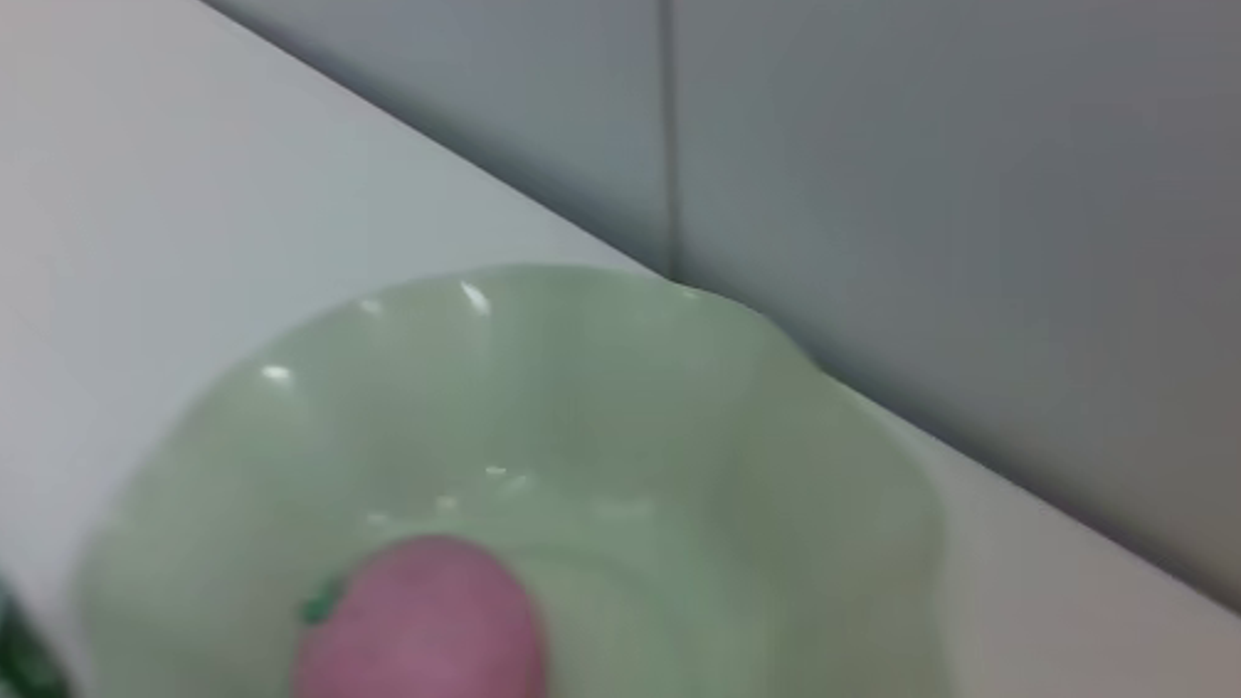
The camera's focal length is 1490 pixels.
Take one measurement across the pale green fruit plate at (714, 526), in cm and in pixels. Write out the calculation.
Real span ≈ 20.5 cm
Edges: (90, 627), (936, 627)
Span in the image = 936 − 90 = 846 px
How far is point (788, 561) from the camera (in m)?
0.399
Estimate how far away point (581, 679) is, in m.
0.406
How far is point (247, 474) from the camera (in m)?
0.411
